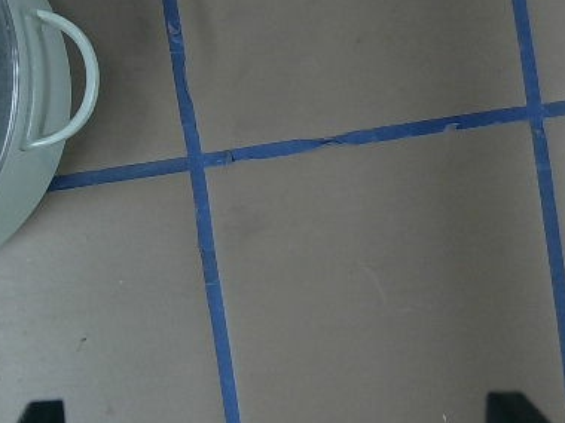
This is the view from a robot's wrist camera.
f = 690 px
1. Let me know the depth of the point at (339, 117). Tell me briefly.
Roughly 0.473 m.
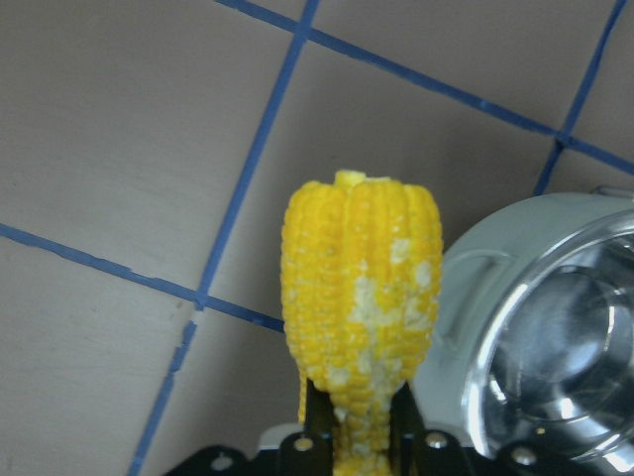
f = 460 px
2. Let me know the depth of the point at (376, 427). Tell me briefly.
Roughly 0.139 m.
